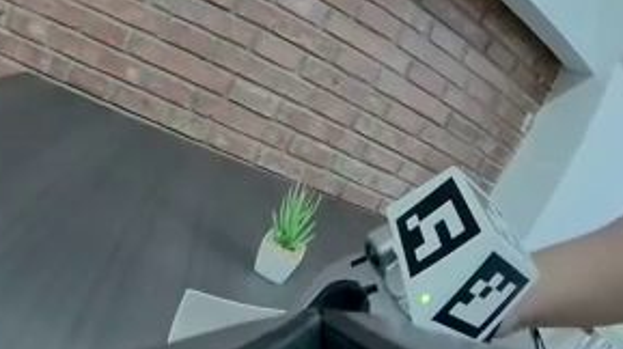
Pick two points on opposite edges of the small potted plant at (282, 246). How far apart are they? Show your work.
Actual size: about 11.7 cm
Endpoints: (268, 276), (309, 193)
Apparent size = sqrt((309 - 268)^2 + (276 - 193)^2) = 93 px
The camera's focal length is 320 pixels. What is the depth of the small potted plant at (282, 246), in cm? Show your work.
Distance = focal length * actual size / apparent size = 320 * 11.7 / 93 = 40.3 cm
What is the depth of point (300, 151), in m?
0.784
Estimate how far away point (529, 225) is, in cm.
78.8
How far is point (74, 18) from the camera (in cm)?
58.5
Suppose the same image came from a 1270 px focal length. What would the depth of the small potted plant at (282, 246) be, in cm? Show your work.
Distance = focal length * actual size / apparent size = 1270 * 11.7 / 93 = 159.8 cm
